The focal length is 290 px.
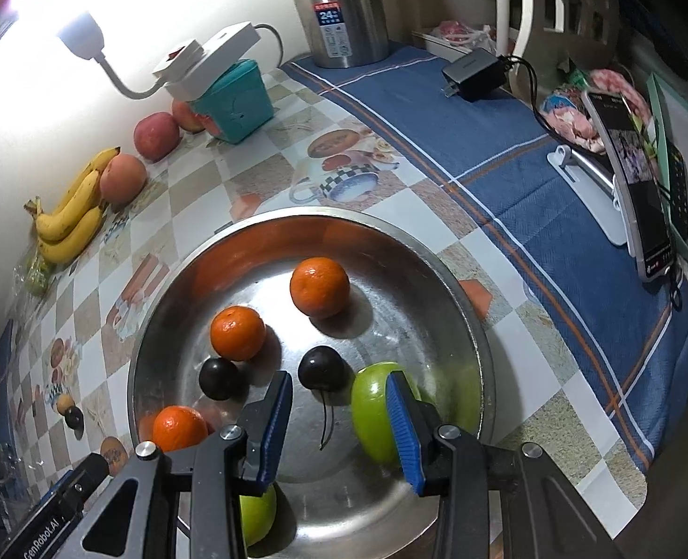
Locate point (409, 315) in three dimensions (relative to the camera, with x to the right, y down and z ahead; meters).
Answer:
(0.040, 0.021, 0.172)

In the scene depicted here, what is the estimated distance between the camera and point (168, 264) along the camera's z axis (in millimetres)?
236

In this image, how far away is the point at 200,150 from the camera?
316 mm

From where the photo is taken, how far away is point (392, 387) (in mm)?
103

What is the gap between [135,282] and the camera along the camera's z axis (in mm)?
240

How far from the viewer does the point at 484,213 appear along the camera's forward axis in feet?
0.65

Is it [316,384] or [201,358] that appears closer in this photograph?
[316,384]

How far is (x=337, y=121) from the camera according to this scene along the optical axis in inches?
10.95

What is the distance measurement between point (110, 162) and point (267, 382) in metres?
0.37

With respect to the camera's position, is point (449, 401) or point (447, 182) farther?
point (447, 182)

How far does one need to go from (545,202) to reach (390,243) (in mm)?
154

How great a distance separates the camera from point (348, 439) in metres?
0.15

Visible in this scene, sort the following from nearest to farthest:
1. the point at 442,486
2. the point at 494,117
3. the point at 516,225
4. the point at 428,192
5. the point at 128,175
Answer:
the point at 442,486, the point at 516,225, the point at 428,192, the point at 494,117, the point at 128,175

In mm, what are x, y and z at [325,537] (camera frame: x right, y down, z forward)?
(-10, 150, 118)

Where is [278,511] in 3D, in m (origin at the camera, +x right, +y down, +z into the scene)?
(-0.041, 0.145, 0.134)

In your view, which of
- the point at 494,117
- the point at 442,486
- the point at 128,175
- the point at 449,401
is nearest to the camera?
the point at 442,486

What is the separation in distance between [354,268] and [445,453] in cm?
14.0

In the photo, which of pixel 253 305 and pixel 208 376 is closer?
pixel 208 376

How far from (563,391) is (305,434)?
0.17 metres

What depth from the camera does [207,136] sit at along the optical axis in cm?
33.3

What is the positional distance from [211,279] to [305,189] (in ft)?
0.35

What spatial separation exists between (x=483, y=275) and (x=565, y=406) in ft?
0.34

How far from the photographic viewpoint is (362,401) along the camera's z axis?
13.1 centimetres
